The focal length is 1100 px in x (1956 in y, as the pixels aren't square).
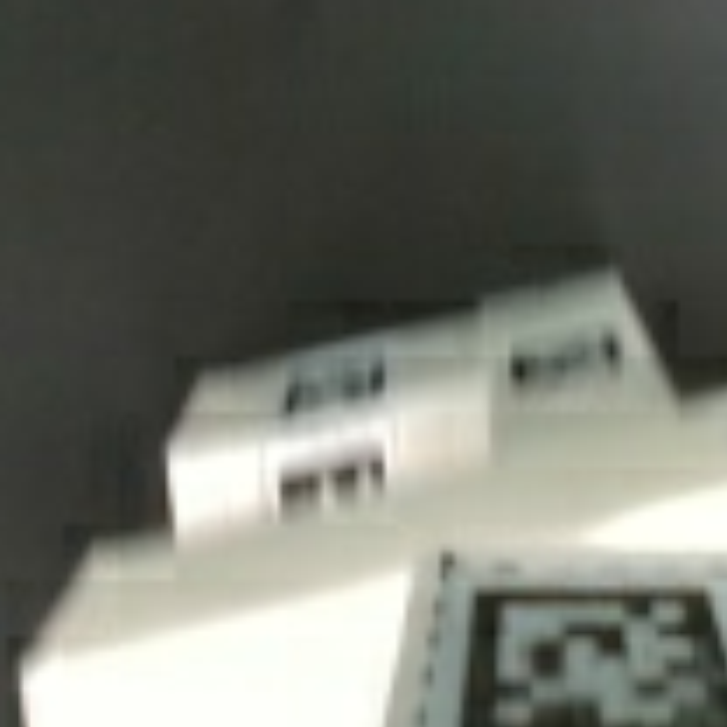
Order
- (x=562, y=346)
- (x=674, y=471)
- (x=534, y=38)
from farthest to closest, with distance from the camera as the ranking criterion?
1. (x=534, y=38)
2. (x=562, y=346)
3. (x=674, y=471)

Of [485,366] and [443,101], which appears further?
[443,101]

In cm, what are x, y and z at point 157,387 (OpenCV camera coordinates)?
(-4.4, 0.3, 24.6)

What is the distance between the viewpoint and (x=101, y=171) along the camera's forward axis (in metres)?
0.242

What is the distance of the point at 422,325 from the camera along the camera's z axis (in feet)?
0.786

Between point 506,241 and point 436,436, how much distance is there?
1.62 inches

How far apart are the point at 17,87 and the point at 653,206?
134mm

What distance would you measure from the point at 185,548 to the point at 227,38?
0.288 ft

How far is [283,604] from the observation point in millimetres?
144

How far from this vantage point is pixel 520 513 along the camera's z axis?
149 millimetres

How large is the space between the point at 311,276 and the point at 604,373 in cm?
7.4

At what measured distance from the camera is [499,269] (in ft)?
0.779

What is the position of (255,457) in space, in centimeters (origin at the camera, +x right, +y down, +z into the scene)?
(-2.0, 1.0, 21.1)

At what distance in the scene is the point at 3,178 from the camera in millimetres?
244

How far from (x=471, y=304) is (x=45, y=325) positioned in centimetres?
9.0

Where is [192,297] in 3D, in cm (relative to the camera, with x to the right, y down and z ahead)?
(-3.6, -0.8, 24.3)

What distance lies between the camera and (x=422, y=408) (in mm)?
208

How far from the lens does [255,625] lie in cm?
14.3

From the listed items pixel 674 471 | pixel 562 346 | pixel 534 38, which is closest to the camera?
pixel 674 471

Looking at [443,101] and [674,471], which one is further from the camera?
[443,101]

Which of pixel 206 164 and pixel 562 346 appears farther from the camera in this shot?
pixel 206 164

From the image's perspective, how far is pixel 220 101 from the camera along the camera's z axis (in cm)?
23.8
